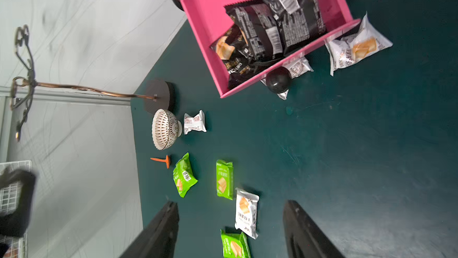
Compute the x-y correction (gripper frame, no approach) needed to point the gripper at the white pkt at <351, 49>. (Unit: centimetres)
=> To line the gripper up with the white pkt at <351, 49> in its own frame, it should move 16.4 cm to the right and 5.6 cm up.
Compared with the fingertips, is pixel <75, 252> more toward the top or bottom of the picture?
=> Pixel <75, 252> is nearer the bottom of the picture than the fingertips.
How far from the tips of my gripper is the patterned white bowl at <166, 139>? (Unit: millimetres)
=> Looks like 439 mm.
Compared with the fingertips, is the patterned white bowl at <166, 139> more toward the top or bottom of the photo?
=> The patterned white bowl at <166, 139> is closer to the top edge than the fingertips.
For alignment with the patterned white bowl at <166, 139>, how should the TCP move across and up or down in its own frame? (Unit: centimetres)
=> It's 16.7 cm to the left and 19.6 cm down in the gripper's frame.
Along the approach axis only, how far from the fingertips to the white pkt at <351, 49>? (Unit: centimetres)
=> About 18.0 cm, forward only.
